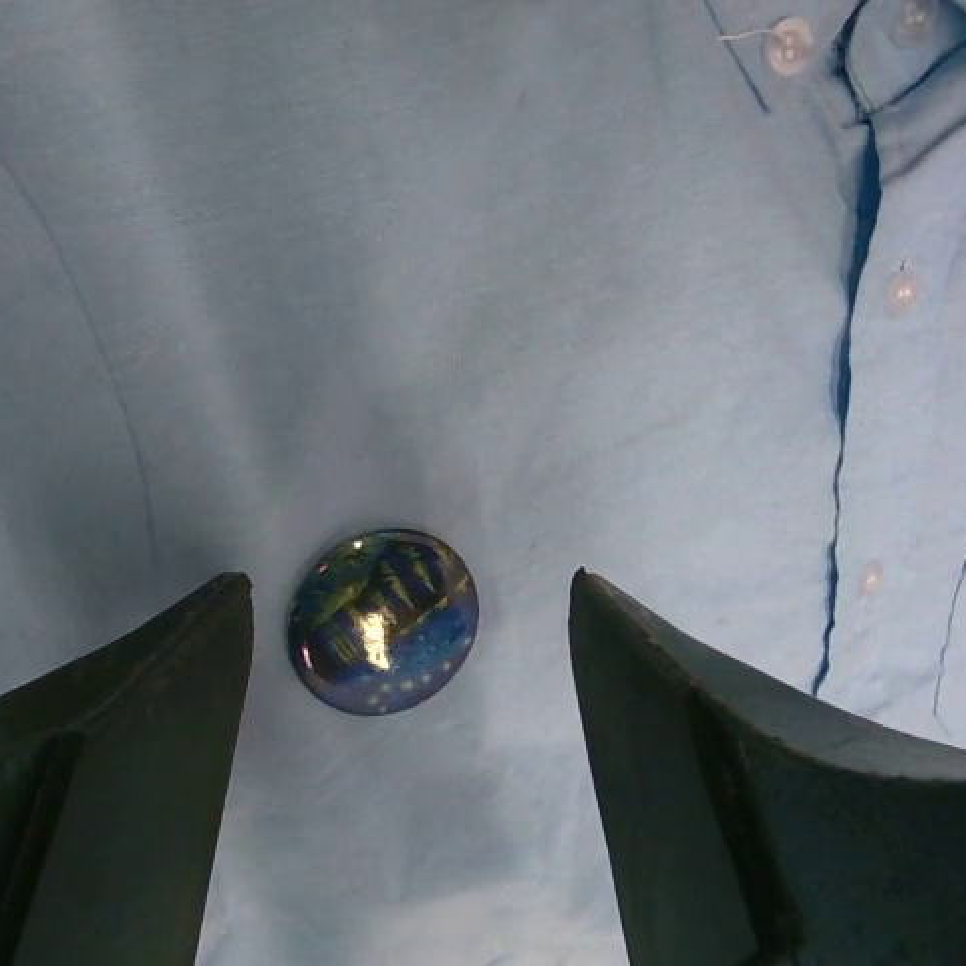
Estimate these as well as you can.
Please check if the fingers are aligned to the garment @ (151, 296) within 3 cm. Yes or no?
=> No.
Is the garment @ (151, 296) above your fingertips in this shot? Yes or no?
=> Yes.
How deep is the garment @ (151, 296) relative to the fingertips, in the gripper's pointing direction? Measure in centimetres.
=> 2.8 cm.
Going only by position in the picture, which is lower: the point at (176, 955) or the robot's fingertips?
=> The point at (176, 955).
